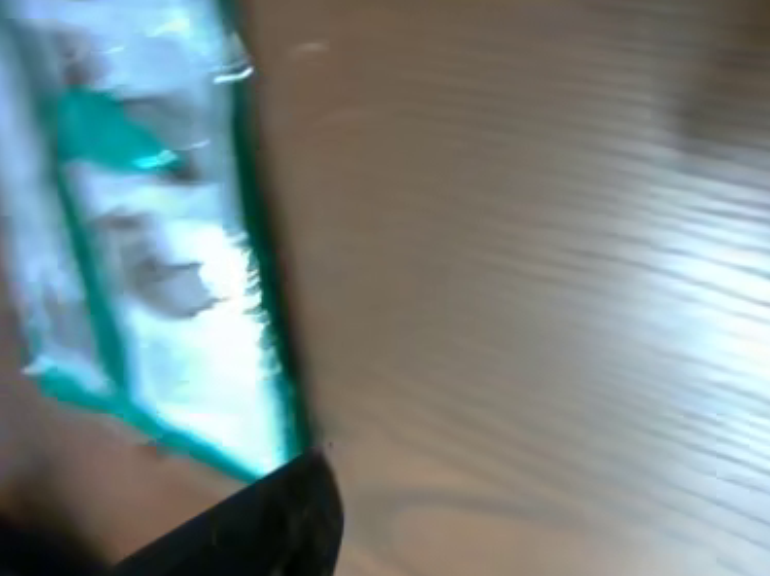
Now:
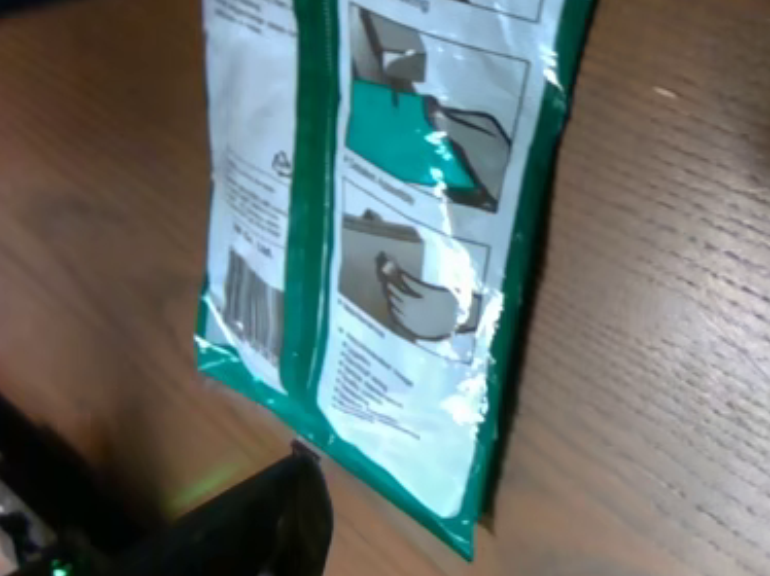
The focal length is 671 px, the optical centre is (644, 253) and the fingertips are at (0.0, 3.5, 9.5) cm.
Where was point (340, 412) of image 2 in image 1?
[166, 403]
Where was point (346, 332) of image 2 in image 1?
[139, 326]
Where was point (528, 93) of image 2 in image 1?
[190, 72]
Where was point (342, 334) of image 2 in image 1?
[137, 329]
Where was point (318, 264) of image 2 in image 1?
[93, 272]
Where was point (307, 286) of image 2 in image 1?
[91, 292]
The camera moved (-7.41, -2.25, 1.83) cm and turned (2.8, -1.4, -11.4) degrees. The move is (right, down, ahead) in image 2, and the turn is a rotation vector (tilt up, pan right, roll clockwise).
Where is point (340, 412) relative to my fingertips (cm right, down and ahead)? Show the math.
In image 1: (166, 403)
Lens distortion: small
Without the rotation = (166, 403) rotated by (-2.8, 1.4, 11.4) degrees = (163, 339)
Disparity in x = 163 - 340 = -177 px
Pixels from centre = 163 - 644 = -481 px
Depth = (focal length * move right - pixels from centre * move ahead) / disparity = (671 * (-7.41) - (-481) * 1.83) / (-177) = (-4972.11 - (-880.23)) / (-177) = -4091.88 / (-177) = 23.1 cm
Right of the camera = (x - centre x) * depth / focal length = (340 - 644) * 23.1 / 671 = -10.5 cm
Down from the camera = (y - centre y) * depth / focal length = (412 - 253) * 23.1 / 671 = 5.5 cm
From the fingertips = (right, down, depth) - fingertips = (-10.5, 5.5, 23.1) - (0.0, 3.5, 9.5) = (-10.5, 2.0, 13.6) cm
Between the fingers? no
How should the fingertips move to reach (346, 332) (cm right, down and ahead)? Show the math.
In image 1: (139, 326)
Lens distortion: small
Without the rotation = (139, 326) rotated by (-2.8, 1.4, 11.4) degrees = (155, 259)
Disparity in x = 155 - 346 = -191 px
Pixels from centre = 155 - 644 = -489 px
Depth = (focal length * move right - pixels from centre * move ahead) / disparity = (671 * (-7.41) - (-489) * 1.83) / (-191) = (-4972.11 - (-894.87)) / (-191) = -4077.24 / (-191) = 21.3 cm
Right of the camera = (x - centre x) * depth / focal length = (346 - 644) * 21.3 / 671 = -9.5 cm
Down from the camera = (y - centre y) * depth / focal length = (332 - 253) * 21.3 / 671 = 2.5 cm
From the fingertips = (right, down, depth) - fingertips = (-9.5, 2.5, 21.3) - (0.0, 3.5, 9.5) = (-9.5, -1.0, 11.8) cm
Between the fingers? no
